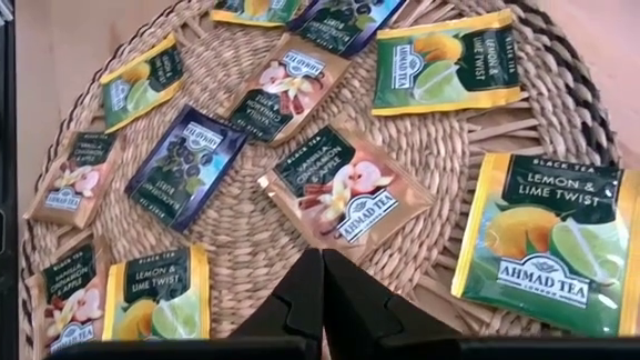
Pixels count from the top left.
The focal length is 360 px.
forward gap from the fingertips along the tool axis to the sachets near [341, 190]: 0.084 metres.
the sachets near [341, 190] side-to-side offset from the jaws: Right by 0.016 metres.
